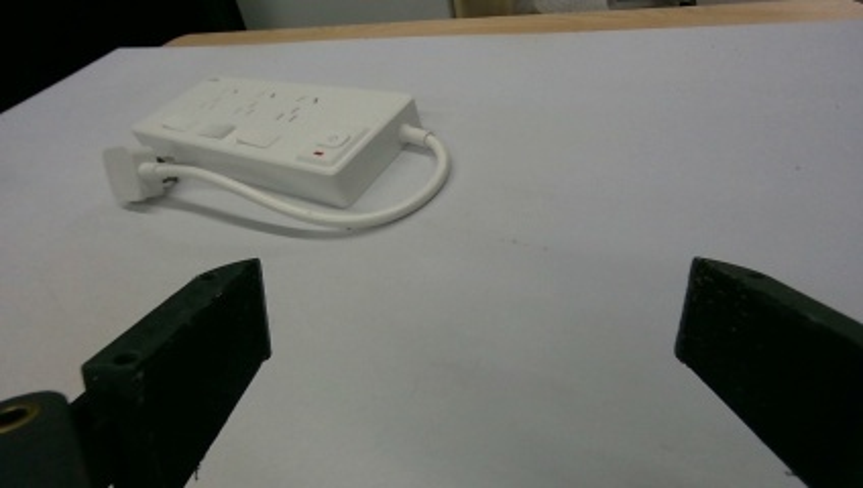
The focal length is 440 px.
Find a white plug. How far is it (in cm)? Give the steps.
Pixel: (133, 188)
Opposite edges: (126, 147), (140, 201)
Apparent size = √((140 − 126)² + (201 − 147)²) = 56 px
Physical size ≈ 3.4 cm
Depth = focal length × physical size ÷ apparent size = 440 × 3.4 ÷ 56 = 26.7 cm
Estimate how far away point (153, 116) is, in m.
0.345
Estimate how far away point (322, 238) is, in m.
0.239
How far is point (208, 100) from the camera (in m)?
0.343
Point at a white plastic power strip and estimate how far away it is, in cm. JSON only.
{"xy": [304, 141], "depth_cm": 26.7}
